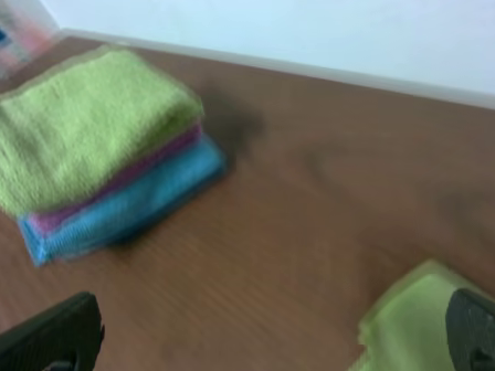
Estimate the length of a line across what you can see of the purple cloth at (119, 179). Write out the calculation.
True size ≈ 13.7 cm
Edge pixels: (34, 227), (201, 133)
Size in pixels = sqrt((201 - 34)^2 + (227 - 133)^2) = 192 px
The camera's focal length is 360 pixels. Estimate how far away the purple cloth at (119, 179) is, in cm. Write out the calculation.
Depth = focal length * true size / size in pixels = 360 * 13.7 / 192 = 25.7 cm
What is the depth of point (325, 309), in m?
0.215
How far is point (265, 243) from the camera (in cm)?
25.7
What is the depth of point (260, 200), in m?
0.283
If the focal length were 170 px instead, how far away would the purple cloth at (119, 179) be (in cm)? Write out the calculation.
Depth = focal length * true size / size in pixels = 170 * 13.7 / 192 = 12.1 cm
